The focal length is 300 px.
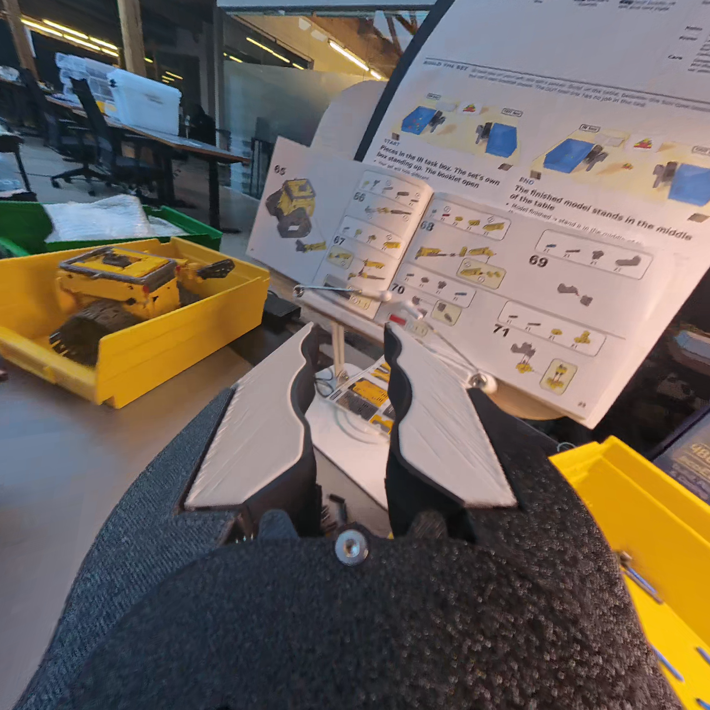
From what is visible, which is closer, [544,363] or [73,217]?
[544,363]

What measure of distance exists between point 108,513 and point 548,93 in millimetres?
497

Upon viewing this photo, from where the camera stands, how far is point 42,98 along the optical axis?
2.89m

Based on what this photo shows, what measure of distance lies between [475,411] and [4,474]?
386 mm

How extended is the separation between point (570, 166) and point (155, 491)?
318 millimetres

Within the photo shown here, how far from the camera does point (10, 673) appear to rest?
172 millimetres

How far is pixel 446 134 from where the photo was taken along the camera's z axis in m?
0.27

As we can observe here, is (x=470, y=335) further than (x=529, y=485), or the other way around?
(x=470, y=335)

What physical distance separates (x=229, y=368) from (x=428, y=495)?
0.42 metres

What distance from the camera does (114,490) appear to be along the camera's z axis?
264 mm

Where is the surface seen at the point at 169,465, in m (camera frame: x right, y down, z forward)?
(-0.044, 0.026, 0.070)

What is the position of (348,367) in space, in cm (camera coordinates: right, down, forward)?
(-1.1, 2.1, 49.4)

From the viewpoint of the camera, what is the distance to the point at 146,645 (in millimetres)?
41

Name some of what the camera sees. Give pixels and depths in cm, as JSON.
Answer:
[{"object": "green bin", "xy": [23, 226], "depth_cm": 52.4}, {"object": "open instruction booklet", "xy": [461, 269], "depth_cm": 25.6}, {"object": "printed sheet", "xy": [576, 134], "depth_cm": 22.9}]

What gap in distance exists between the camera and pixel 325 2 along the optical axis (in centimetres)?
345.4

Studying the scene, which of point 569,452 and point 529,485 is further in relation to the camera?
point 569,452

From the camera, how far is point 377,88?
11.76 inches

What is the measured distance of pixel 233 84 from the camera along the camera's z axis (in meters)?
4.78
